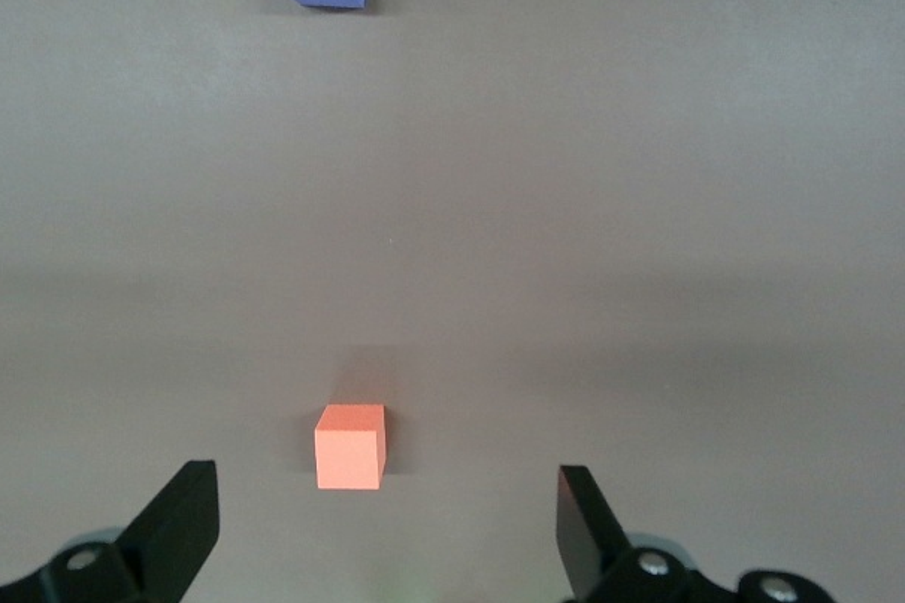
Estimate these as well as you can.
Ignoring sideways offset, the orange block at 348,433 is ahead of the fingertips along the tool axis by 37.8 centimeters.
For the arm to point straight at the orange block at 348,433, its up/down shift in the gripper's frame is 14.7 centimeters down.
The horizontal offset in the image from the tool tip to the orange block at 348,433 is 6.5 centimeters to the left.
